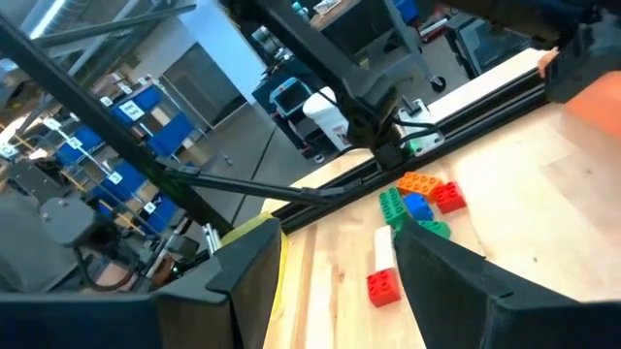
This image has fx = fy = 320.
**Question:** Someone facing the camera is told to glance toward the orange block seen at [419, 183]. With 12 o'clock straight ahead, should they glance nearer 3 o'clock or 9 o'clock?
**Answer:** 9 o'clock

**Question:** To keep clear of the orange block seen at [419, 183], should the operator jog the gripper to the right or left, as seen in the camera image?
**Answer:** Left

